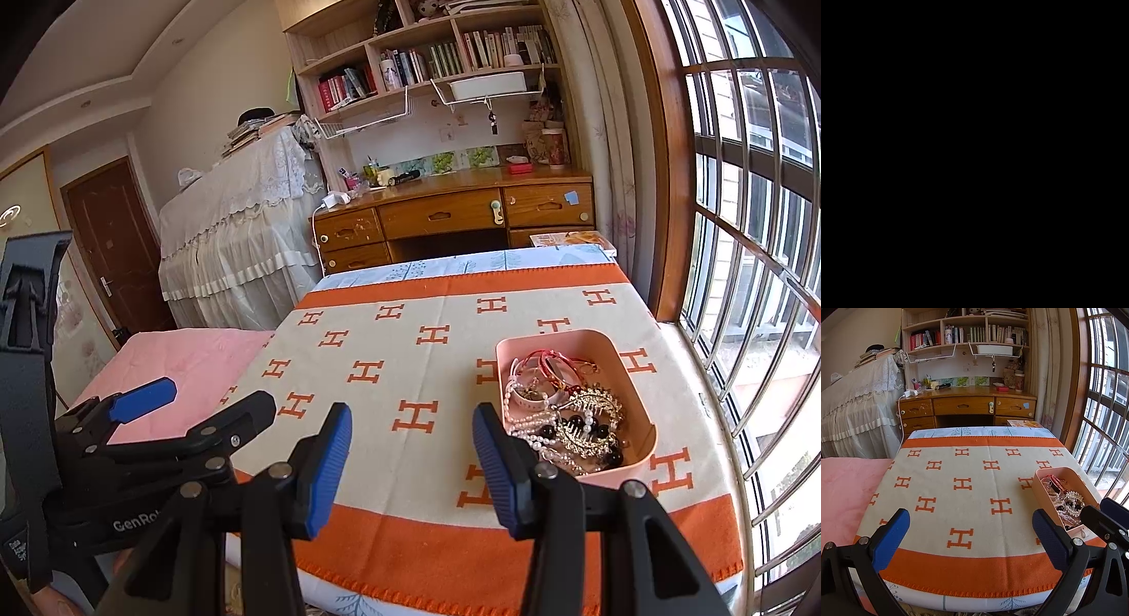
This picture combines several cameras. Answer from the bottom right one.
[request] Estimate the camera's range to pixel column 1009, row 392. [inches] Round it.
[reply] 43 in.
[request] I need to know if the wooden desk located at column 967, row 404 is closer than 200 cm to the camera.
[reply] Yes.
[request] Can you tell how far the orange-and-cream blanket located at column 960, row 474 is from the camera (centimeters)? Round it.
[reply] 40 cm.
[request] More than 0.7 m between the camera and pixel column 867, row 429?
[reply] Yes.
